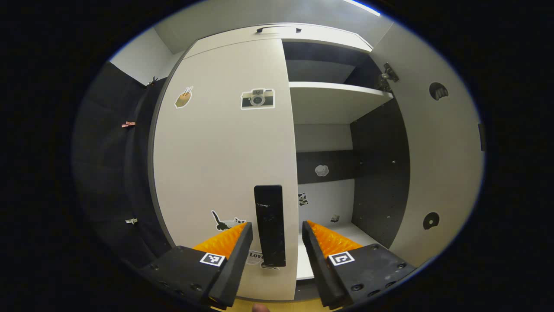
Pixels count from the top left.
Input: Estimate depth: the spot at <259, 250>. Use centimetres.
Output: Roughly 18.1 cm from the viewpoint.
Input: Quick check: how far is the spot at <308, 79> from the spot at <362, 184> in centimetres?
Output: My estimate is 46.8 cm.
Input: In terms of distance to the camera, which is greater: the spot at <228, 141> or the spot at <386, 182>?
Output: The spot at <386, 182>, it's more distant.
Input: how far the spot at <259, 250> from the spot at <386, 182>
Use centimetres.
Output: Around 34.6 cm.
